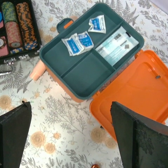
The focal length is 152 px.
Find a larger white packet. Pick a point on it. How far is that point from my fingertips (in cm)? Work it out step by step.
Where the fingertips would meet: pixel (70, 104), depth ~ 14.9 cm
Larger white packet: pixel (115, 46), depth ~ 37.1 cm
Ahead = object depth - fingertip depth = 37.1 - 14.9 = 22.2 cm
Right of the fingertips ~ 11.0 cm
Down from the fingertips ~ -11.6 cm
Straight-line distance = sqrt(ahead**2 + right**2 + down**2) = sqrt(22.2**2 + 11.0**2 + (-11.6)**2) = 27.4 cm
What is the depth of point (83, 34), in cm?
37.9
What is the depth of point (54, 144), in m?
0.427
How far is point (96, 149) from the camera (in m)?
0.427
